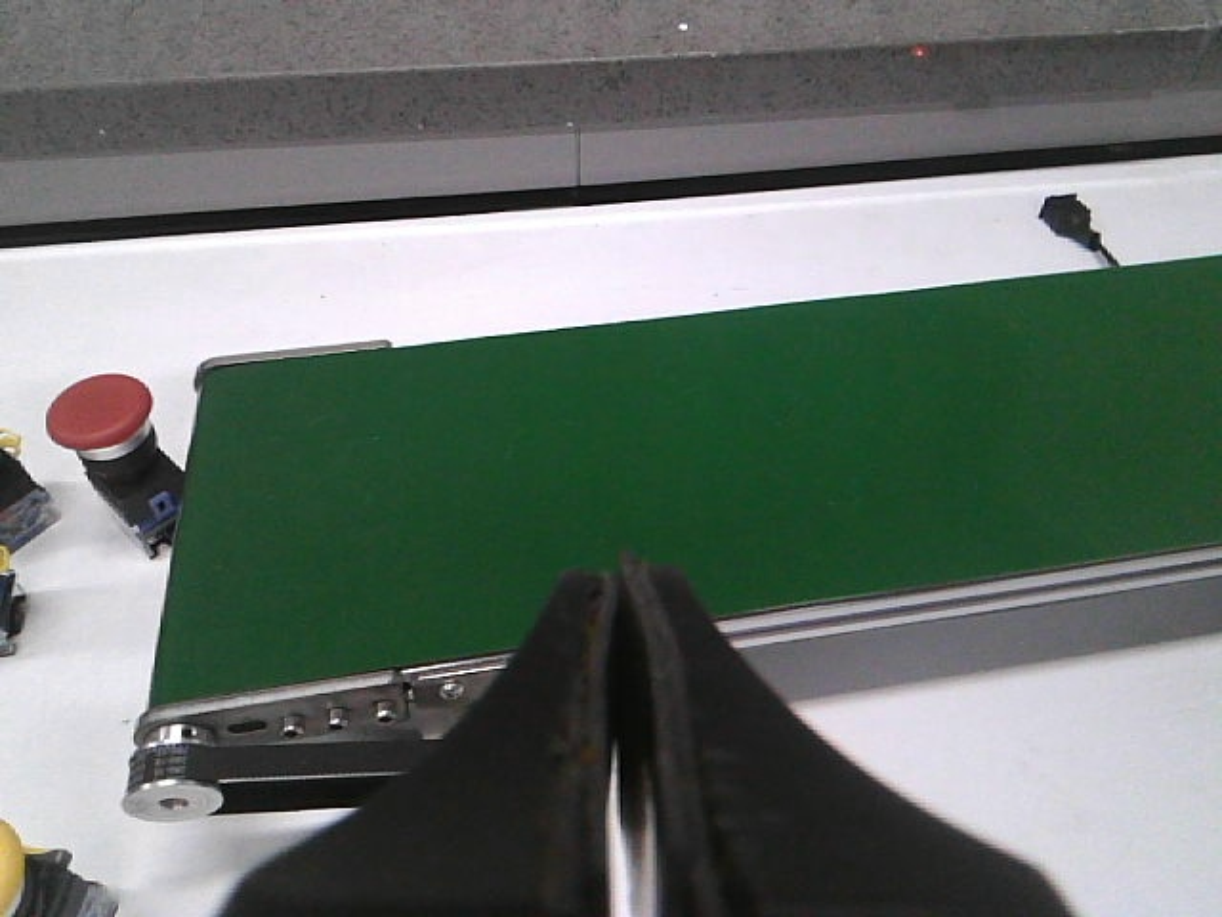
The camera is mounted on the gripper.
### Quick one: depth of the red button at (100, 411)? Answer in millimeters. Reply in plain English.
The red button at (100, 411) is at a depth of 363 mm.

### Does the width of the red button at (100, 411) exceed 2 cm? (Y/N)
Y

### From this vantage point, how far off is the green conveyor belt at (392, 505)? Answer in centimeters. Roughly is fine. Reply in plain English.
The z-distance from the camera to the green conveyor belt at (392, 505) is 34 cm.

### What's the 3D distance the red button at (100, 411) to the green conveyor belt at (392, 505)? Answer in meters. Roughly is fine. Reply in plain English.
Straight-line distance, the red button at (100, 411) to the green conveyor belt at (392, 505): 0.12 m.

